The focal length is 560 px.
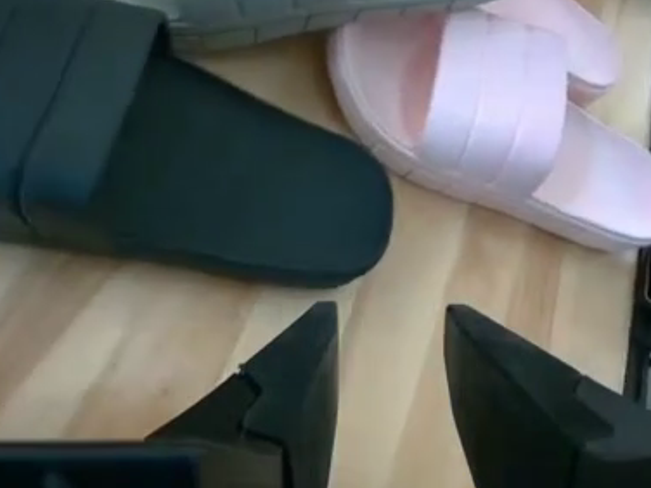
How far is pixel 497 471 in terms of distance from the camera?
80 millimetres

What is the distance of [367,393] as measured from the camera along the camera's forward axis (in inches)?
10.50

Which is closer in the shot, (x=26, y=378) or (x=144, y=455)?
(x=144, y=455)

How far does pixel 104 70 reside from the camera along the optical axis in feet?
0.600

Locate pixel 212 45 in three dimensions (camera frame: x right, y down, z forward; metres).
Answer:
(-0.053, -0.094, 0.263)

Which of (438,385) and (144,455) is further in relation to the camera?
(438,385)

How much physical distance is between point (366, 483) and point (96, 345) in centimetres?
13.2

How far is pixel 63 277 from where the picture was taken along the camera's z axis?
22.1 centimetres

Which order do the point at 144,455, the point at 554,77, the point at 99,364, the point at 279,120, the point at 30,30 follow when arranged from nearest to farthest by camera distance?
the point at 144,455, the point at 30,30, the point at 99,364, the point at 279,120, the point at 554,77

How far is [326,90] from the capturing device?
0.302 meters

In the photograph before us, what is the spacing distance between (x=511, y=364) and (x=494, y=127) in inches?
8.70

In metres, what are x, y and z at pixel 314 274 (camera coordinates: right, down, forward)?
(-0.005, 0.013, 0.240)

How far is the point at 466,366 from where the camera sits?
0.299 feet

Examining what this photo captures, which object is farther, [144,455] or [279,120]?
[279,120]

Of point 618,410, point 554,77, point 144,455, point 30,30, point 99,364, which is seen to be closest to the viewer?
point 144,455

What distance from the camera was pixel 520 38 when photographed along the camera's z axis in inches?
11.55

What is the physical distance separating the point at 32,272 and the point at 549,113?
249 mm

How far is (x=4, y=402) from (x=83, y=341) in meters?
0.033

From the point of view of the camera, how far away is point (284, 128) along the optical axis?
25.2 cm

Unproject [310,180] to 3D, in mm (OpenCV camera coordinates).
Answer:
(-6, -28, 250)

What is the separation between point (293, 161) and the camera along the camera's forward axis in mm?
249

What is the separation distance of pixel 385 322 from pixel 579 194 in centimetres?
15.0

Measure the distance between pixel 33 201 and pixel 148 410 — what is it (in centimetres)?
9.4
